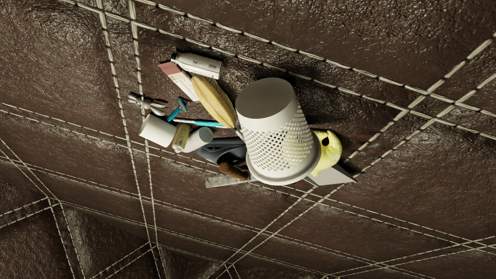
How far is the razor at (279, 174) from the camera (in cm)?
120.3
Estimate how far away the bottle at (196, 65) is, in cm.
80.3
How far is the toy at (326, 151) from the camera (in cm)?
100.1
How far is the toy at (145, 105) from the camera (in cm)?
102.1
